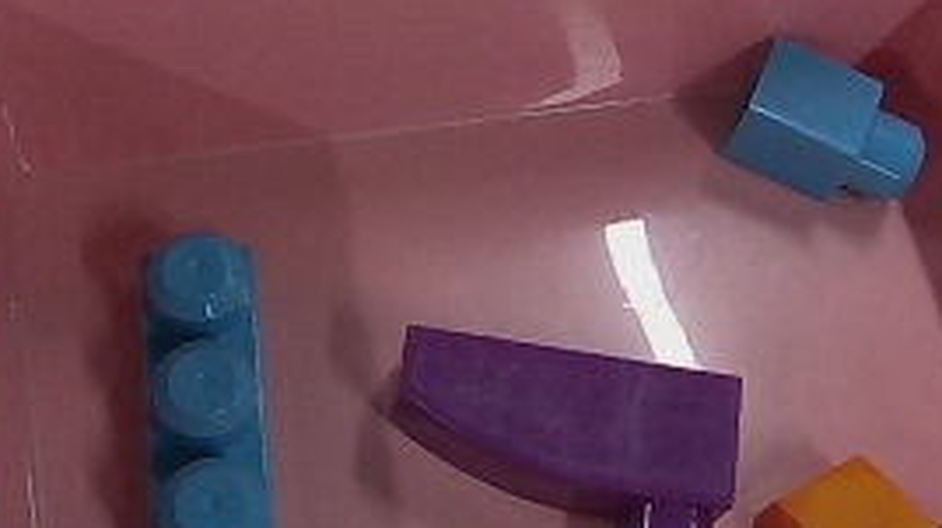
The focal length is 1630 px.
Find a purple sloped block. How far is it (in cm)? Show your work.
Location: (572, 431)
Edge pixels: (416, 438), (734, 490)
Size in the image = √((734 - 416)² + (490 - 438)²) = 322 px
Real size ≈ 8.9 cm
Distance = focal length × real size / size in the image = 1630 × 8.9 / 322 = 45.1 cm
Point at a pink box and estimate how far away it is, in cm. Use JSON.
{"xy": [453, 120], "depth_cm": 51.7}
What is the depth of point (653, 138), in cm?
53.0
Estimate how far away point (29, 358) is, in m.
0.456
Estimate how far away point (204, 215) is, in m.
0.487
